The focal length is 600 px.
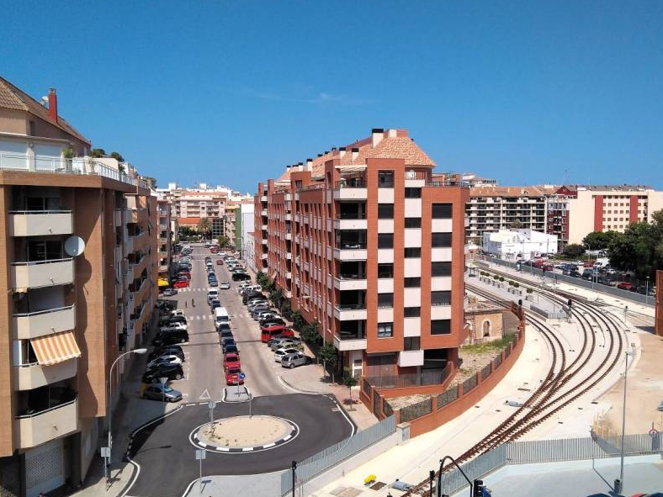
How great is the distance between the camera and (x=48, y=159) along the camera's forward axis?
2502 cm

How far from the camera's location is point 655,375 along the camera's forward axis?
4734cm

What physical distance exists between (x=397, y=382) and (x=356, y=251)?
9555 millimetres

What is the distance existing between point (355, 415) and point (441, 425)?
5.35m

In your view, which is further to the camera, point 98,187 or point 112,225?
point 112,225

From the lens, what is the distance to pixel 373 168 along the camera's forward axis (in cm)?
4101

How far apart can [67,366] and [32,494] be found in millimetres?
5705

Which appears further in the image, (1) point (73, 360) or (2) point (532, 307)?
(2) point (532, 307)

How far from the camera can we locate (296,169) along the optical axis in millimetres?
77404

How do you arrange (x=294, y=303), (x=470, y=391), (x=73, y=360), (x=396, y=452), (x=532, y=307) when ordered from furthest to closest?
1. (x=532, y=307)
2. (x=294, y=303)
3. (x=470, y=391)
4. (x=396, y=452)
5. (x=73, y=360)

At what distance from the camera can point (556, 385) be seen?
44.2 metres

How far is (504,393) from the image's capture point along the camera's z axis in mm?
42566

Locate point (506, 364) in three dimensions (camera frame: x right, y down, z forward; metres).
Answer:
(13.94, 9.26, 47.30)

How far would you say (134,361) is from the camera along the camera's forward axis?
5025cm

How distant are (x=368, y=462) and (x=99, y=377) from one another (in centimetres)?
1378

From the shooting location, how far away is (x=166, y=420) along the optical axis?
3752 centimetres

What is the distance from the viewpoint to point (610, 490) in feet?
85.3

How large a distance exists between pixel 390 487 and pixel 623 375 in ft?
93.6

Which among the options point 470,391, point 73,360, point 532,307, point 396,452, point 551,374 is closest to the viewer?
point 73,360

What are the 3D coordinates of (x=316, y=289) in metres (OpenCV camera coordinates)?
(-1.21, 3.49, 50.93)

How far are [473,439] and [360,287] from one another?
1280 cm

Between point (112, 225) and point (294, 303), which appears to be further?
point (294, 303)

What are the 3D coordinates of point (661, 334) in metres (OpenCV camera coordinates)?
(34.27, 8.91, 60.72)
